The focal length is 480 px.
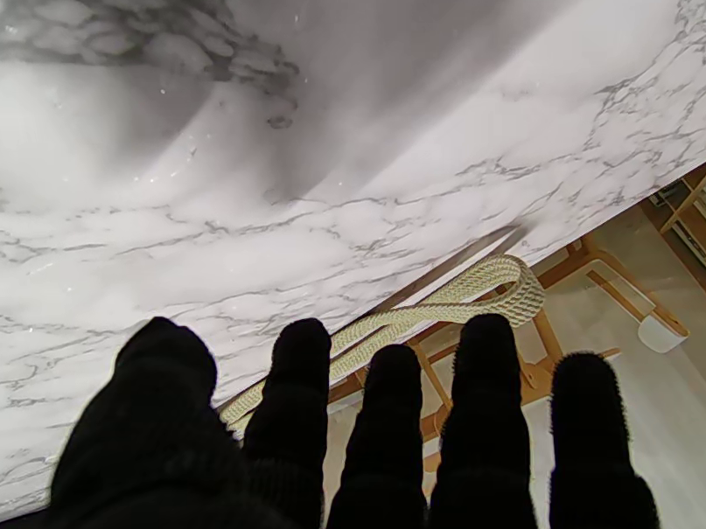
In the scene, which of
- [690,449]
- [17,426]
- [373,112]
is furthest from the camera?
[690,449]

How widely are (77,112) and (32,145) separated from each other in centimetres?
1.3

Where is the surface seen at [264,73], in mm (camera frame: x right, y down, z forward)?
(-22, -47, 121)

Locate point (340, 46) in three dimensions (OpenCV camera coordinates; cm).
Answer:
(-0.3, -5.5, 12.3)

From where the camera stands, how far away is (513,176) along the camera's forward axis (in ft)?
0.814

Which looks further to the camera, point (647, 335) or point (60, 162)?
point (647, 335)

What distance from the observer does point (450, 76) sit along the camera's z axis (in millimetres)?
153

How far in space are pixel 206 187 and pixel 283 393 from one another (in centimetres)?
6.9

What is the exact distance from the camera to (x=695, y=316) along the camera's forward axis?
590 millimetres

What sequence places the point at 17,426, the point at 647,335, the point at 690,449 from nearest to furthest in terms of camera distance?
the point at 17,426
the point at 690,449
the point at 647,335

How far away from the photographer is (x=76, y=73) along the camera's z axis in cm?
10.1

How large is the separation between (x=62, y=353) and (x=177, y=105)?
14.3cm

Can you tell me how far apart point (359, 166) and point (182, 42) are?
0.273 feet

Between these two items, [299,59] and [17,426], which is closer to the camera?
[299,59]

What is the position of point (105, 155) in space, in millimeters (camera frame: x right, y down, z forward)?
(-61, -27, 122)

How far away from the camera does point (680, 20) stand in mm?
181

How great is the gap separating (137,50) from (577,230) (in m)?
0.411

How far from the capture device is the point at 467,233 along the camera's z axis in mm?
299

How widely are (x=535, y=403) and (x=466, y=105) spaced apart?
56.4 centimetres

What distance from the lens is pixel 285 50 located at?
0.385 feet

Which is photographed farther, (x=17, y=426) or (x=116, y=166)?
(x=17, y=426)

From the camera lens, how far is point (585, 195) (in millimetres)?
336

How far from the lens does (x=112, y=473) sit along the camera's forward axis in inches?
2.46
